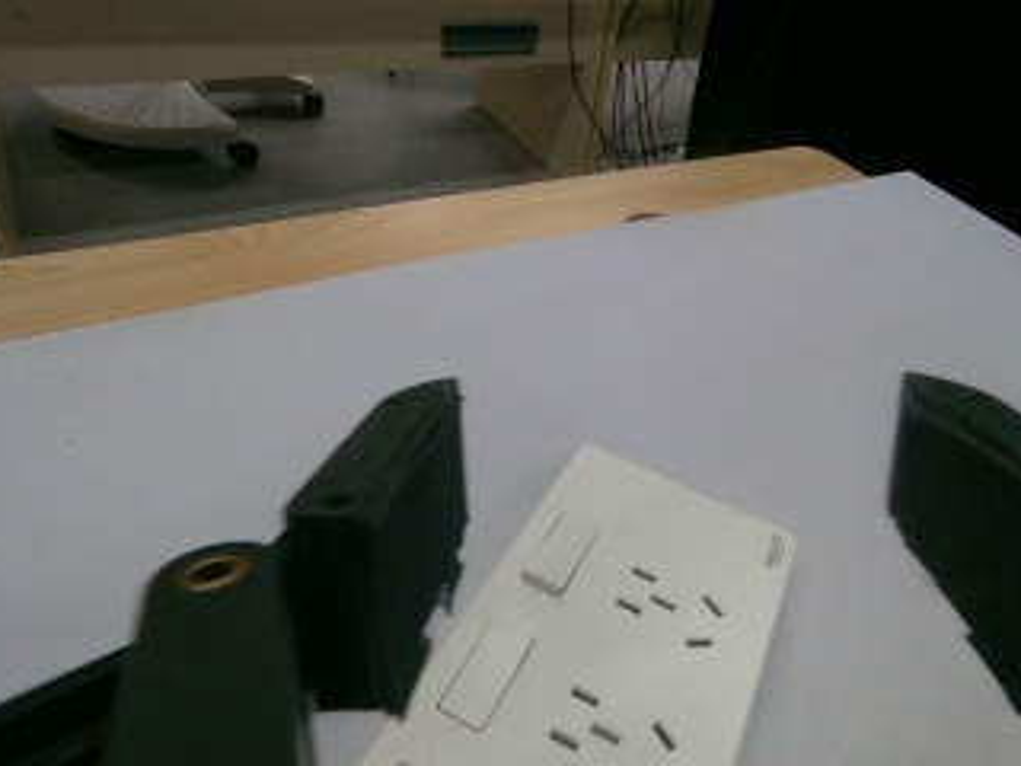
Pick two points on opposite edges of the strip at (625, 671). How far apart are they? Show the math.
True size: about 8.3 cm
Opposite edges: (474, 603), (745, 725)
Size in the image = sqrt((745 - 474)^2 + (725 - 603)^2) = 297 px
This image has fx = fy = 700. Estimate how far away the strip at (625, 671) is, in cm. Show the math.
Distance = focal length * true size / size in the image = 700 * 8.3 / 297 = 19.6 cm
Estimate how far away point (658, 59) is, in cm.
159.3
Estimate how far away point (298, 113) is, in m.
1.830
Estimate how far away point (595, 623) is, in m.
0.204
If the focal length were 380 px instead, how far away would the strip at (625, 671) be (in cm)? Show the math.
Distance = focal length * true size / size in the image = 380 * 8.3 / 297 = 10.6 cm
